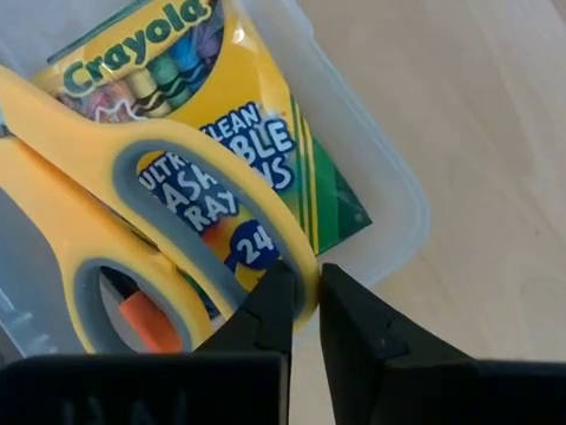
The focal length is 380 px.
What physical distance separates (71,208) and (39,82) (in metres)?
0.049

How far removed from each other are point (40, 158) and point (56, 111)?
0.053 feet

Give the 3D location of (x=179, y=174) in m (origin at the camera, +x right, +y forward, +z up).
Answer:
(-0.031, 0.114, 0.011)

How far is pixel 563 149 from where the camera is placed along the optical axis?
15.0 centimetres

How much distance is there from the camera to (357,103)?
0.498 ft

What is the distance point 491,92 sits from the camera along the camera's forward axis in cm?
15.0

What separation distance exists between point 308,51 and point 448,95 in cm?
5.8

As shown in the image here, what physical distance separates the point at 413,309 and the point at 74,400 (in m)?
0.140

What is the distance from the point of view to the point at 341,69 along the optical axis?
152 mm

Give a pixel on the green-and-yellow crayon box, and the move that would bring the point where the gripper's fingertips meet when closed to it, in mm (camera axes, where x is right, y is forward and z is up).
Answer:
[236,106], offset (-21, 4, 51)

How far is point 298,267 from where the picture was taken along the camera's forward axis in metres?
0.100

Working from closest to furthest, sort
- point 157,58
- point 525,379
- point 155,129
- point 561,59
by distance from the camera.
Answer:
point 525,379, point 155,129, point 157,58, point 561,59

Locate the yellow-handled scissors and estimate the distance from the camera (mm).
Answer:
[48, 154], 95 mm

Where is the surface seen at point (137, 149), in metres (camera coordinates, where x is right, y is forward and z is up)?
(-0.036, 0.092, 0.015)

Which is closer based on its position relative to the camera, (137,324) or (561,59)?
(137,324)

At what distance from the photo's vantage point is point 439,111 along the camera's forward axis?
0.151m

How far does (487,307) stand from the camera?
5.99 inches

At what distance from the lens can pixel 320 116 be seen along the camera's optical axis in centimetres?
15.1

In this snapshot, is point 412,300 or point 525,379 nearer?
point 525,379
